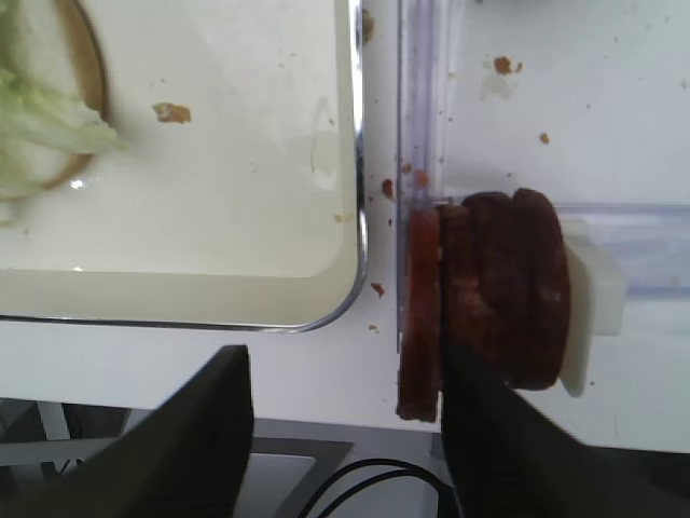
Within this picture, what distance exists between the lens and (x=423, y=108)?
0.587 feet

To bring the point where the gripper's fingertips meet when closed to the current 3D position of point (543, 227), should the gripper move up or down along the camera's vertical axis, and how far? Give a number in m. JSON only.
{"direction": "up", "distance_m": 0.037}

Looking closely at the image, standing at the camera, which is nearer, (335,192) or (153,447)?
(153,447)

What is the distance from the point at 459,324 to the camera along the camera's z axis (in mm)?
141

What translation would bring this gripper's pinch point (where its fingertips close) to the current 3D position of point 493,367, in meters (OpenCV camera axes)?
(0.041, 0.002, 0.028)

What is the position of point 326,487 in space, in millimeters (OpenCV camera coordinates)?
(-15, 167, 362)

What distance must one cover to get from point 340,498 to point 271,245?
0.764ft

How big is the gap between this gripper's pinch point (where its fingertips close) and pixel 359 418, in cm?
12.0

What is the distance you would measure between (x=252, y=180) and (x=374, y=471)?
26.6cm

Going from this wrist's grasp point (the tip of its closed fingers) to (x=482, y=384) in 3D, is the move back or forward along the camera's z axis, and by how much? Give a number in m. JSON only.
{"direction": "back", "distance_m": 0.022}

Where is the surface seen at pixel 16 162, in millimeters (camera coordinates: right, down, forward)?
(-114, -28, 183)

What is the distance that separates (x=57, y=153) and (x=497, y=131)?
5.94 inches

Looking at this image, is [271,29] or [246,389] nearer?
[246,389]

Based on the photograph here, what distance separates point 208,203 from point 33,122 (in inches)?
2.40

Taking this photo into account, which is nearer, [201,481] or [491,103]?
[201,481]

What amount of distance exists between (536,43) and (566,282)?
7.9 centimetres

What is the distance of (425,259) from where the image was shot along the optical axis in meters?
0.132

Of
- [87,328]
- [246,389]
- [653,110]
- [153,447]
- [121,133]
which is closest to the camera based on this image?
[153,447]

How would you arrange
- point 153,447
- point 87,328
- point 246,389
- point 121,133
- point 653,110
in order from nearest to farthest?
point 153,447
point 246,389
point 653,110
point 121,133
point 87,328

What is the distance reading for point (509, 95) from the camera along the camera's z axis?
17.4cm

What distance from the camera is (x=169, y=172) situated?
197 millimetres

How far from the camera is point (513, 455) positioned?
3.00 inches

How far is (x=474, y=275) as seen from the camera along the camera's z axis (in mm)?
140

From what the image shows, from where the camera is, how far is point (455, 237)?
0.477ft

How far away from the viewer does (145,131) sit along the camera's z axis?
192 mm

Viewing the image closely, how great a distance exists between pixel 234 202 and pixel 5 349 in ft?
0.455

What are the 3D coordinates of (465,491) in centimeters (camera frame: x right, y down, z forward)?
(2.2, 4.8, 10.2)
